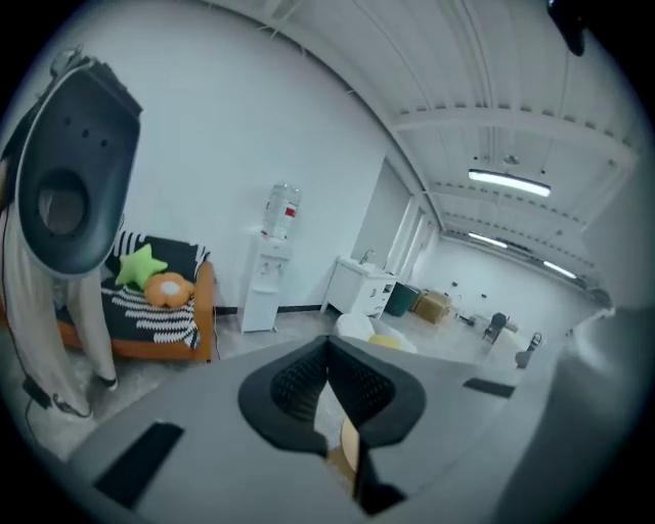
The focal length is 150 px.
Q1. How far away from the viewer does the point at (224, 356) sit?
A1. 0.87 m

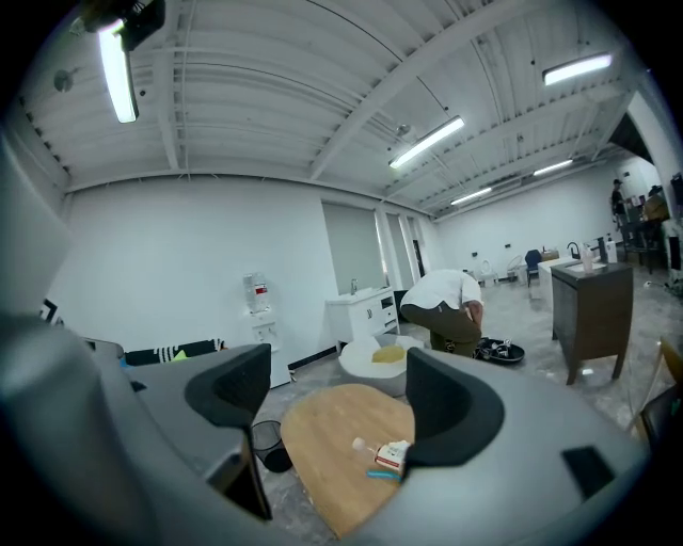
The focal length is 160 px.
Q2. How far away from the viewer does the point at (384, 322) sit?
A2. 2.28 m

